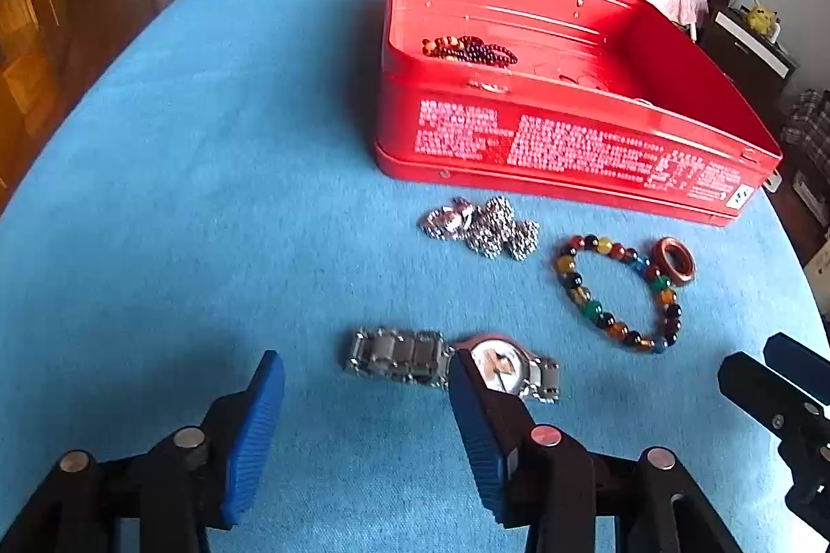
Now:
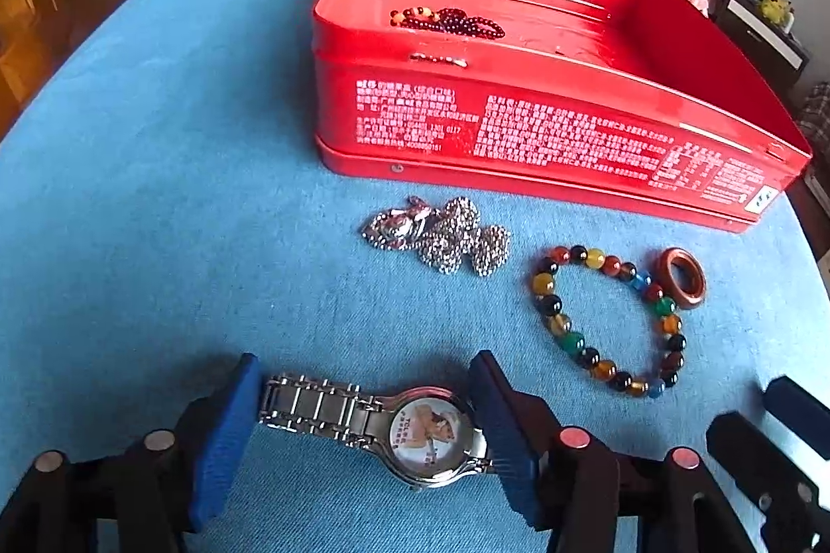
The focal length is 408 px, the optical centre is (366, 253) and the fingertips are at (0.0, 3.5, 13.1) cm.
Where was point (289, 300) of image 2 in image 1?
[366, 280]
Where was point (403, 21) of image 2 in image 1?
[434, 48]
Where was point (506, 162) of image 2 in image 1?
[531, 169]
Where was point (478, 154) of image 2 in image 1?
[510, 162]
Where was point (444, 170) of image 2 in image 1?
[483, 175]
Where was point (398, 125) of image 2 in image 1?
[449, 138]
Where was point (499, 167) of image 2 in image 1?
[526, 173]
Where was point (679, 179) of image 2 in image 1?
[668, 180]
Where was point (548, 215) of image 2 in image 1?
[564, 212]
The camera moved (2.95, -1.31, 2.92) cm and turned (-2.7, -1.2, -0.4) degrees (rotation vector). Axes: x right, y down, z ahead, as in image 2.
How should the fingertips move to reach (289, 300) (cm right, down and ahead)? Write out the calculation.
In image 1: (366, 280)
Lens distortion: small
With the camera's turn undone = (366, 280) rotated by (2.7, 1.2, 0.4) degrees = (374, 261)
Parallax in x = 374 - 289 = 85 px
Pixels from centre = 374 - 366 = 8 px
Depth = (focal length × move right - pixels from centre × move ahead) / parallax = (408 × 2.95 - 8 × 2.92) / 85 = (1203.6 - 23.36) / 85 = 1180.24 / 85 = 13.9 cm
Right of the camera = (x - centre x) × depth / focal length = (289 - 366) × 13.9 / 408 = -2.6 cm
Down from the camera = (y - centre y) × depth / focal length = (300 - 253) × 13.9 / 408 = 1.6 cm
From the fingertips = (right, down, depth) - fingertips = (-2.6, 1.6, 13.9) - (0.0, 3.5, 13.1) = (-2.6, -1.9, 0.8) cm
Is that point where the fingertips would close? maybe
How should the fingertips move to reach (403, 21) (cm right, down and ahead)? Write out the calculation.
In image 1: (434, 48)
Lens distortion: too large to triangulate
Estimated depth ≈ 20.3 cm
Right of the camera ≈ 2.1 cm
Down from the camera ≈ -13.2 cm
From the fingertips = (right, down, depth) - fingertips = (2.1, -13.2, 20.3) - (0.0, 3.5, 13.1) = (2.1, -16.7, 7.2) cm
Is that point where the fingertips would close? no
